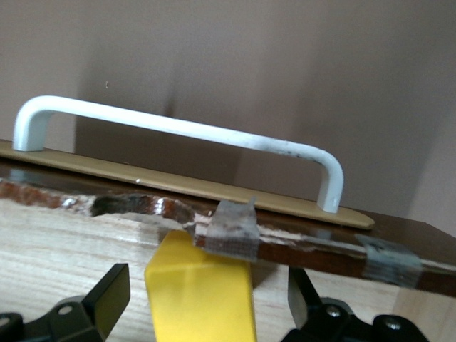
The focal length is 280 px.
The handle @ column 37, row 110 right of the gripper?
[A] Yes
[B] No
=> B
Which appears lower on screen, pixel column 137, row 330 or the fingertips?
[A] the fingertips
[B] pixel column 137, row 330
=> B
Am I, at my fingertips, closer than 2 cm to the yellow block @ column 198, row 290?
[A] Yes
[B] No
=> B
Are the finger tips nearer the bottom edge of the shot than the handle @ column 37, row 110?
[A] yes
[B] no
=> A
